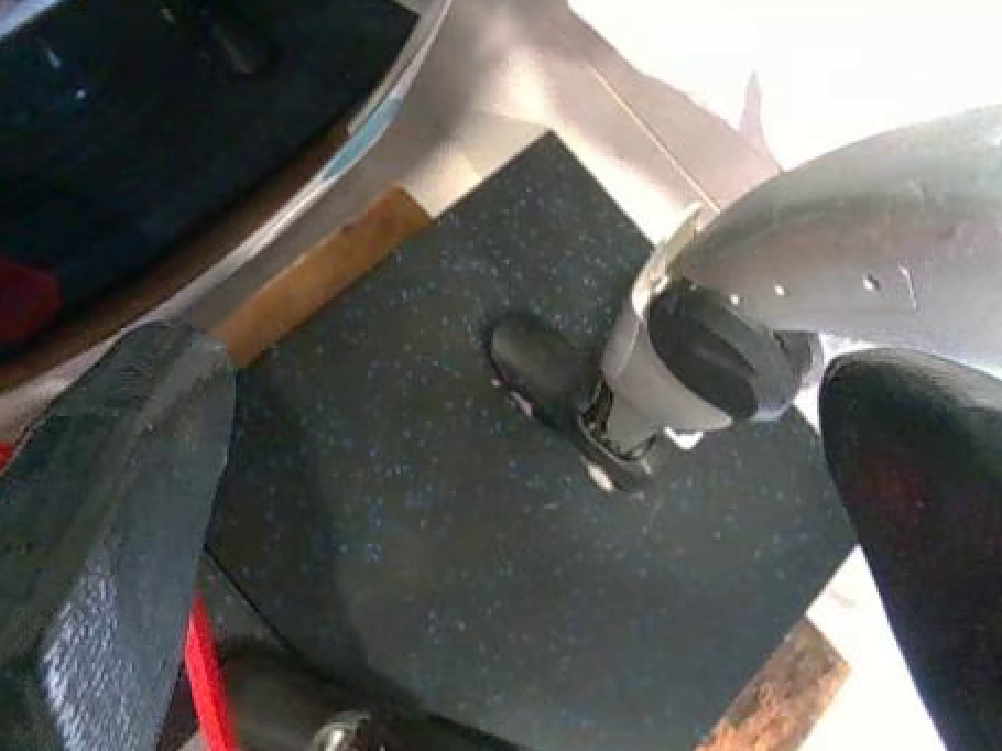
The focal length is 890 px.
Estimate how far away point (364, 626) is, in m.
0.693
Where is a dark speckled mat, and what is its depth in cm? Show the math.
Location: (483, 490)
Edges: (339, 297), (713, 726)
Span in pixels = √((713 - 339)² + (726 - 297)²) = 569 px
True span ≈ 47.2 cm
Distance from the camera = focal length · true span / span in pixels = 890 · 47.2 / 569 = 73.8 cm
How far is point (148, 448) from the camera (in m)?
0.073
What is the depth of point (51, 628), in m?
0.057
